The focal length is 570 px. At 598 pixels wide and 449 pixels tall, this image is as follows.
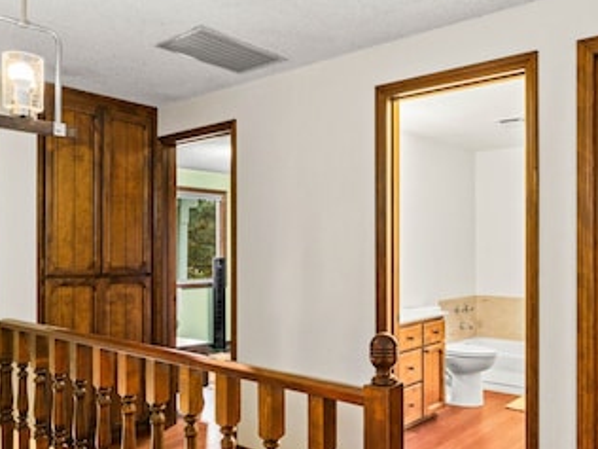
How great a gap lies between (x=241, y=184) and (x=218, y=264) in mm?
3942

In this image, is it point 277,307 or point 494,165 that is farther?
point 494,165

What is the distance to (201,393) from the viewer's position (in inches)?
83.8

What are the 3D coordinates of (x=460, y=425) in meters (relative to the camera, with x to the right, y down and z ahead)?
(1.22, 1.51, 4.10)

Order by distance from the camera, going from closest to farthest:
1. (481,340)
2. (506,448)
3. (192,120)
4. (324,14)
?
(324,14) < (506,448) < (192,120) < (481,340)

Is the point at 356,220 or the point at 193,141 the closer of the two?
the point at 356,220

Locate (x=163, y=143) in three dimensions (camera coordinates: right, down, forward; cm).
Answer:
(-102, -62, 463)

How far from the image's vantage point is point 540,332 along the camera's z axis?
2362 millimetres

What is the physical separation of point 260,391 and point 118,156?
2973 millimetres

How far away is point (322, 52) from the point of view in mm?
3271

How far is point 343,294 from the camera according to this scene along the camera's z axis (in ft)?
10.7

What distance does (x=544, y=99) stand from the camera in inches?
94.9

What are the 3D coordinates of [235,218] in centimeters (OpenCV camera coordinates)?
(-40, -3, 392)

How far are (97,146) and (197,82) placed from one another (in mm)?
896

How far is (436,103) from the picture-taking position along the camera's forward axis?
4081 millimetres

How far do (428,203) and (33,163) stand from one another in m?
3.26

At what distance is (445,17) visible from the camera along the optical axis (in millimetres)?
2723

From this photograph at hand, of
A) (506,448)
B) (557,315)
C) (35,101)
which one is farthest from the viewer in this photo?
(506,448)

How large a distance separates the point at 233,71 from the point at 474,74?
155 centimetres

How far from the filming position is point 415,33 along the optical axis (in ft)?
9.62

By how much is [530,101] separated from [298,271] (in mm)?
1700

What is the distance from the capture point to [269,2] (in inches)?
104

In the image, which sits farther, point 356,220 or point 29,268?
point 29,268
